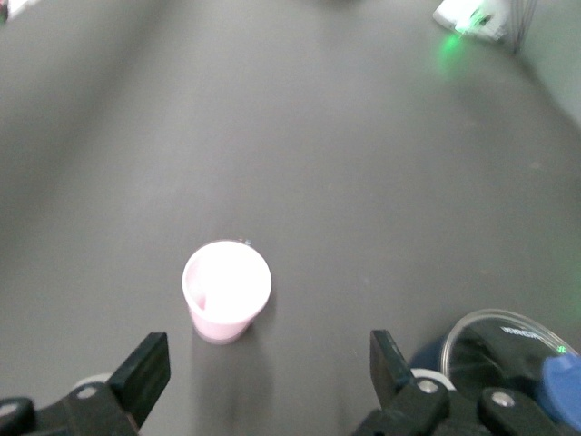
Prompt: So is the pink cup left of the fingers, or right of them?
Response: Left

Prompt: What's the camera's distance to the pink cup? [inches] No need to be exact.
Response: Approx. 14 inches

